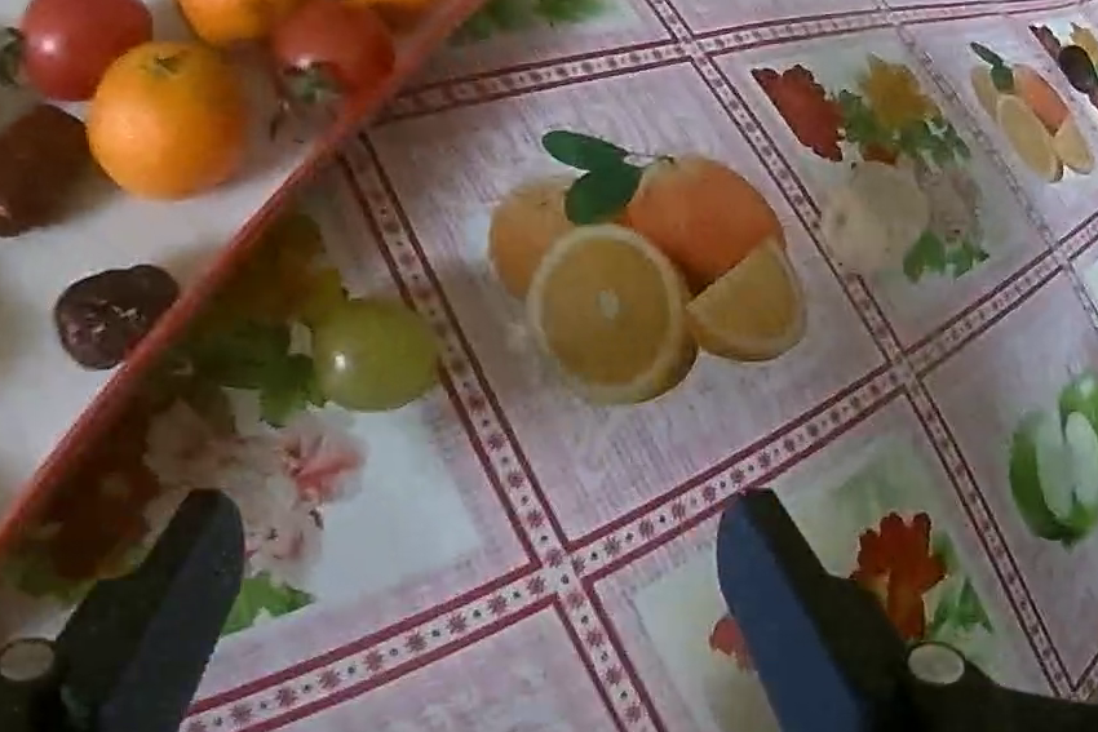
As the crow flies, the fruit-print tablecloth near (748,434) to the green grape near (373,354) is 9 centimeters.
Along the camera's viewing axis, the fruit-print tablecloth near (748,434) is 18 centimeters out.
